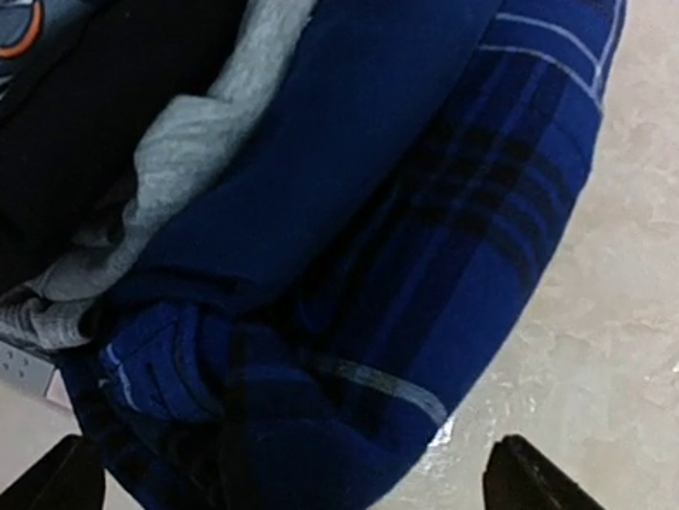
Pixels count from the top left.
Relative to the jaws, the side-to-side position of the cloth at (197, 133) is 21 mm left.
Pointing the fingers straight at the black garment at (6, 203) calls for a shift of 64 mm left and 29 mm up.
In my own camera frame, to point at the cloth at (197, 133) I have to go up.
